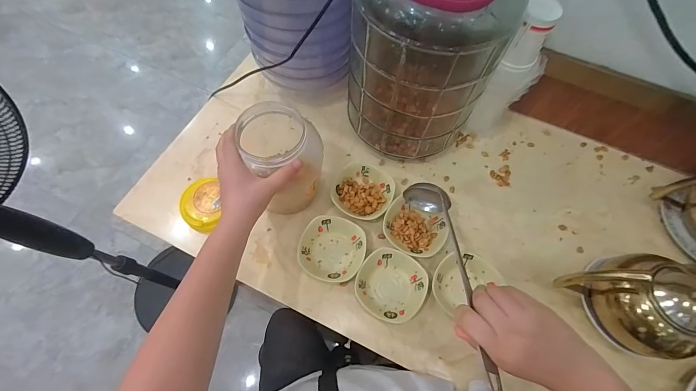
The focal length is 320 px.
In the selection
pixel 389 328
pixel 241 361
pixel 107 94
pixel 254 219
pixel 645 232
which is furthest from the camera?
pixel 107 94

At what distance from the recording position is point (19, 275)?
1198 millimetres

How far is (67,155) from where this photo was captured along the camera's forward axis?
1.417 metres

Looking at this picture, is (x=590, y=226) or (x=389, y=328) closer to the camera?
(x=389, y=328)

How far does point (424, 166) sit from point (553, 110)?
27.6cm

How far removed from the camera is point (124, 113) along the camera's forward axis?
1.510 m

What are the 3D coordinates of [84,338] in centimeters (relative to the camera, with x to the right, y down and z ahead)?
(-94.6, 51.3, 115.5)

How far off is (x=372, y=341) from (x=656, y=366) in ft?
1.320

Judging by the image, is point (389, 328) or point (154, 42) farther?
point (154, 42)

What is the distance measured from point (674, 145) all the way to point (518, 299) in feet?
1.869

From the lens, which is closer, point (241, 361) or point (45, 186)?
point (241, 361)

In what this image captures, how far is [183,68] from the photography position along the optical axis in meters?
1.591

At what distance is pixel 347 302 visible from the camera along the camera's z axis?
49.4cm

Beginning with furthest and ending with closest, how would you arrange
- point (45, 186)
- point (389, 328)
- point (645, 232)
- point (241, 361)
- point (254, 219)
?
point (45, 186) > point (241, 361) > point (645, 232) > point (389, 328) > point (254, 219)

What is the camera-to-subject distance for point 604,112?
0.576 m

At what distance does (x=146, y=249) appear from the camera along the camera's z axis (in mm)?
1316

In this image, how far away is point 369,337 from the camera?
1.558 ft

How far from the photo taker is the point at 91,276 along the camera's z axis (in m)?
1.231

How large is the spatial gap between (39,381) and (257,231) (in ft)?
3.939

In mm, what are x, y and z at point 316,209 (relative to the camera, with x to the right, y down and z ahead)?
(-54, 24, 554)

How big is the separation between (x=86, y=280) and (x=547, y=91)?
1587 mm

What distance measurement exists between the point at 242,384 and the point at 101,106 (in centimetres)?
138.3

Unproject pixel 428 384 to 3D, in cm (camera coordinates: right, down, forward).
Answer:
(10.5, 24.8, 42.2)
